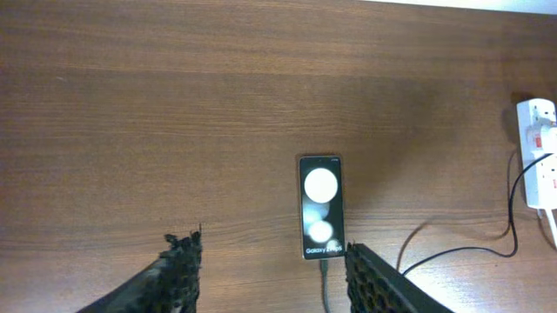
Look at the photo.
Query: Where is the phone left-right relative to the gripper fingers, and how far (m)? Format: JSON Positive means right.
Result: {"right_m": 0.071}
Query: How far must the jaws travel forward to reach the level of the phone (m)? Format: JSON
Result: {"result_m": 0.309}
